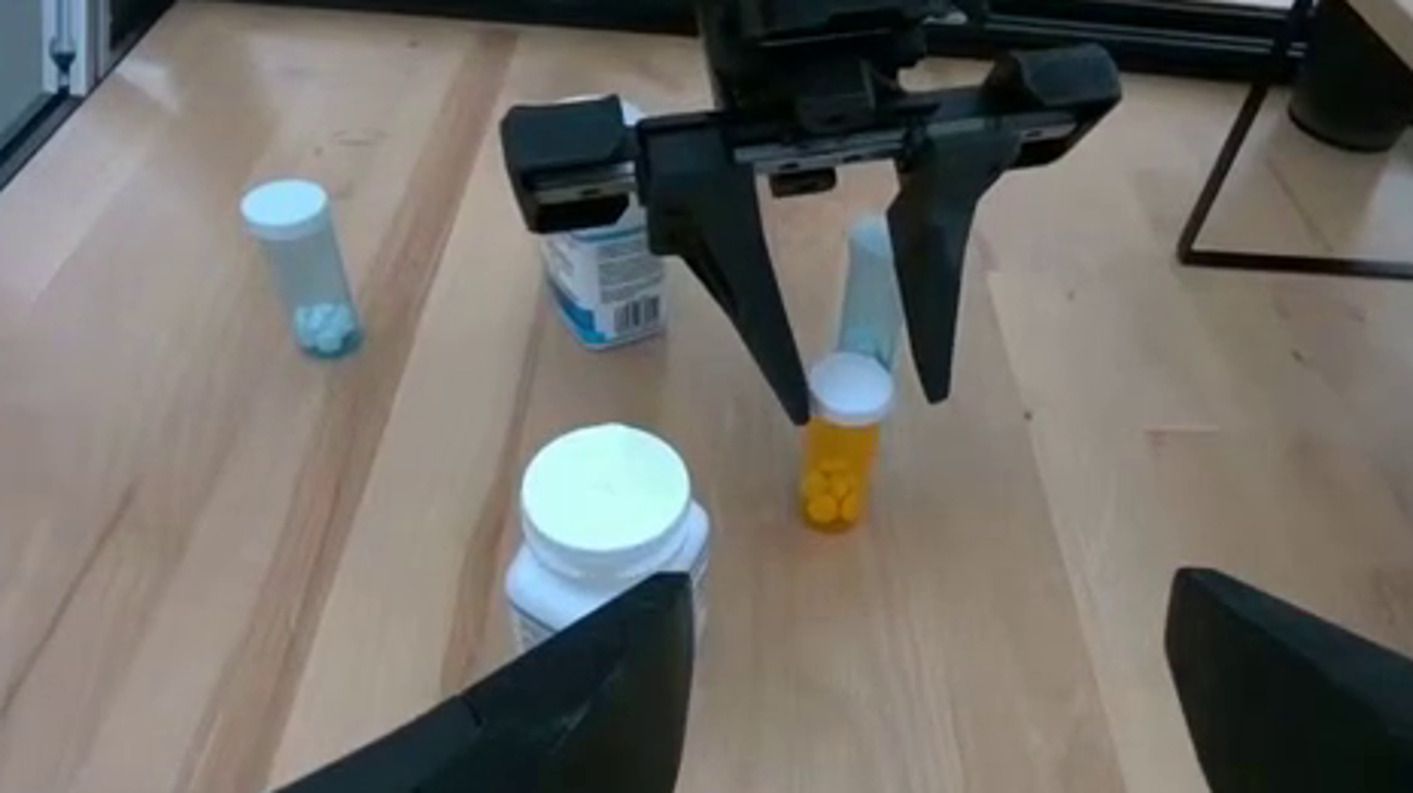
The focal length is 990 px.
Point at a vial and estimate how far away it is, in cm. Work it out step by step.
Position in the image: (287, 205)
Edge pixels: (278, 179), (323, 356)
Size in the image = √((323 - 278)² + (356 - 179)²) = 183 px
Actual size ≈ 6.5 cm
Distance = focal length · actual size / size in the image = 990 · 6.5 / 183 = 35.2 cm
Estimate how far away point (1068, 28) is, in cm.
59.2
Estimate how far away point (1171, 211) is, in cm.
49.9
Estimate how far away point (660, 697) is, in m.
0.092
